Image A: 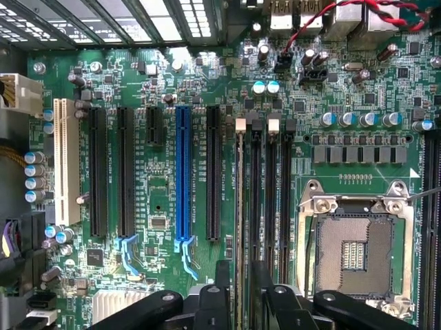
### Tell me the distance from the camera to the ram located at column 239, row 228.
Roughly 18.6 centimetres

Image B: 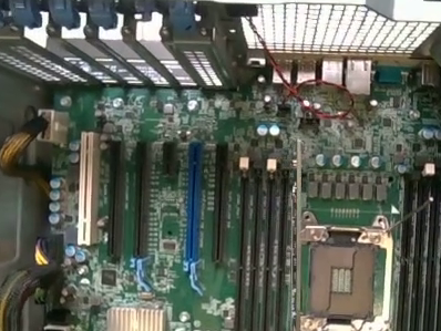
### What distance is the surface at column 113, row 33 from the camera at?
Roughly 24.4 centimetres

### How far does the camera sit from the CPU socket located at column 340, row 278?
Roughly 32.4 centimetres

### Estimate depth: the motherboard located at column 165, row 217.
Roughly 34.6 centimetres

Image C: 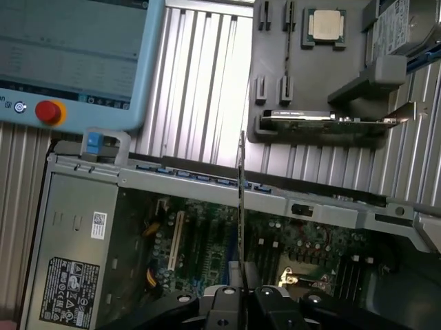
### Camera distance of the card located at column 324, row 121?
Roughly 32.6 centimetres

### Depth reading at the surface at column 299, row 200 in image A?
Roughly 18.5 centimetres

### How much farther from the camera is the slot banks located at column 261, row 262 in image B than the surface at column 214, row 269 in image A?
14.1 centimetres

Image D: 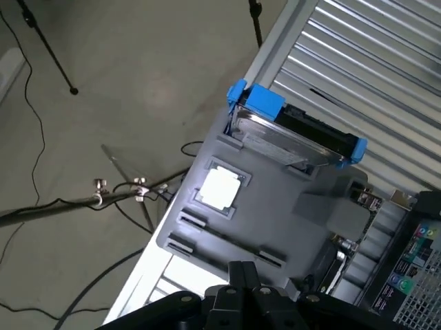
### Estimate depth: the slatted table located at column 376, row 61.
Roughly 37.2 centimetres

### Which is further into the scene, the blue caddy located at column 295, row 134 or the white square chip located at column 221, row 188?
The white square chip

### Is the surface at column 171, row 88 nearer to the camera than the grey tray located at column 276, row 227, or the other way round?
The grey tray located at column 276, row 227

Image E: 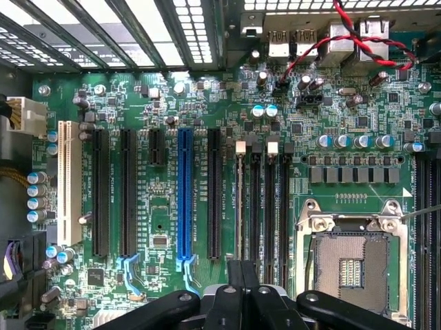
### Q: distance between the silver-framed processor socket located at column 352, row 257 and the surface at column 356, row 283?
Roughly 1.9 centimetres

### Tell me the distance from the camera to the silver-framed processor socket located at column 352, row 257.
Roughly 18.7 centimetres

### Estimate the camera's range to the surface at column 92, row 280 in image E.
Roughly 19.7 centimetres

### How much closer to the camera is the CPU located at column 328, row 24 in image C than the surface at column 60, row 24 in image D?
89.2 centimetres

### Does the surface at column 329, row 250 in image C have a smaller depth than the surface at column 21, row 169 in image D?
Yes

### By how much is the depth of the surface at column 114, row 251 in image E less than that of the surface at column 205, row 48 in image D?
106.8 centimetres

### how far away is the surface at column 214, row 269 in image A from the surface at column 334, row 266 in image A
Roughly 8.3 centimetres

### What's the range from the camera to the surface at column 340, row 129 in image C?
Roughly 34.5 centimetres

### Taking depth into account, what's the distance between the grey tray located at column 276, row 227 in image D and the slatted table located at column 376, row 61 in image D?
Roughly 26.9 centimetres

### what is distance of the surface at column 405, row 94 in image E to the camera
Roughly 18.7 centimetres

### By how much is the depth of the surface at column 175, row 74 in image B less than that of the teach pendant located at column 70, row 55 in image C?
7.8 centimetres

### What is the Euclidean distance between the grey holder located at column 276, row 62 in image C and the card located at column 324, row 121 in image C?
Roughly 13.5 centimetres

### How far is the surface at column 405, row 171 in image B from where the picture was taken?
Roughly 32.1 centimetres

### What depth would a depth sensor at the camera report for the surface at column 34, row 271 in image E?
Roughly 18.3 centimetres

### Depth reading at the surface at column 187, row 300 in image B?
Roughly 34.0 centimetres

